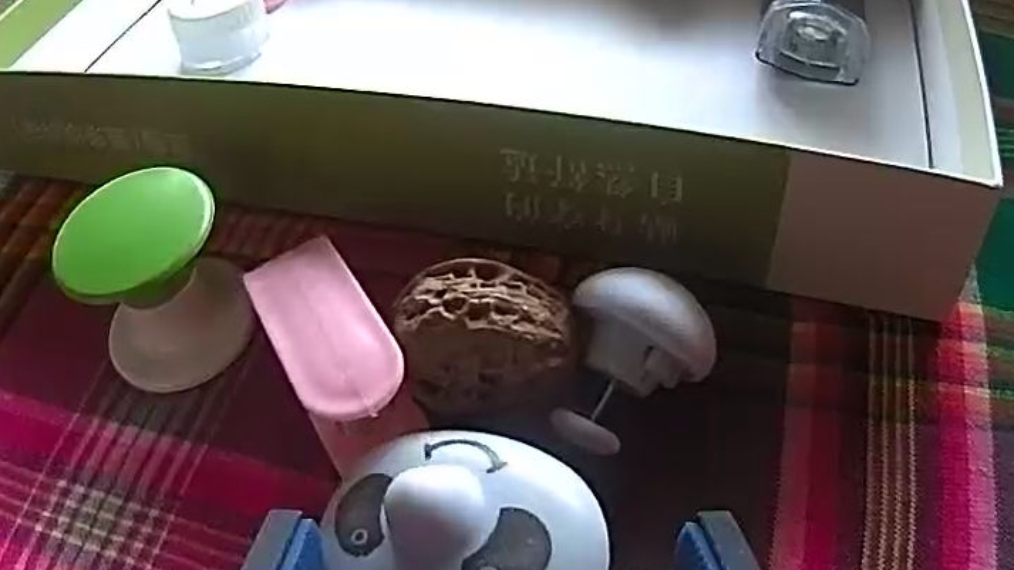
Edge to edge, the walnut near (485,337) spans 2.7 centimeters.
